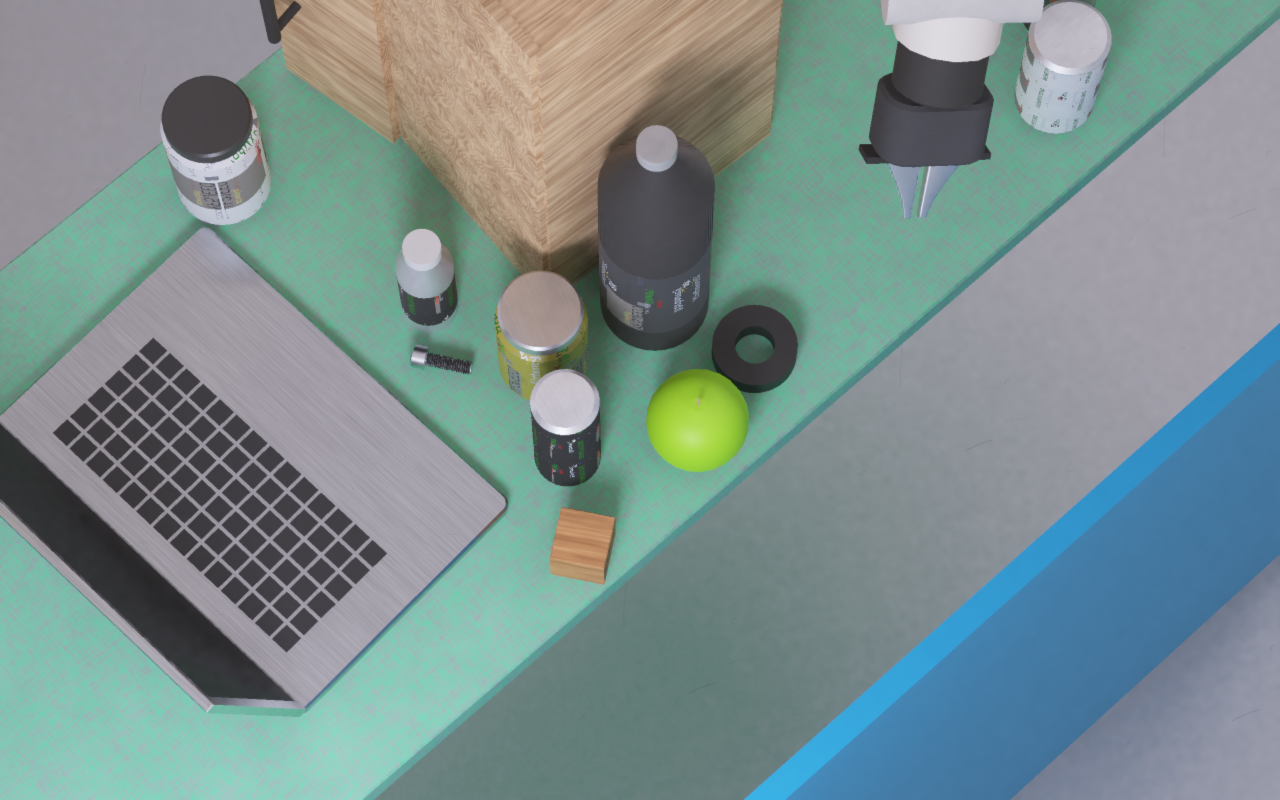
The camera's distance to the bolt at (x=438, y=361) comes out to 2.9 m.
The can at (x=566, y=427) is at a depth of 2.7 m.
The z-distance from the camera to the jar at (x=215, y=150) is 2.8 m.
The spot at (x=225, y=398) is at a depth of 2.9 m.
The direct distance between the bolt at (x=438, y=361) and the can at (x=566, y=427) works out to 0.2 m.
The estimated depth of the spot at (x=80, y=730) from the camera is 2.8 m.
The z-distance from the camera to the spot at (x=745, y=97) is 2.8 m.
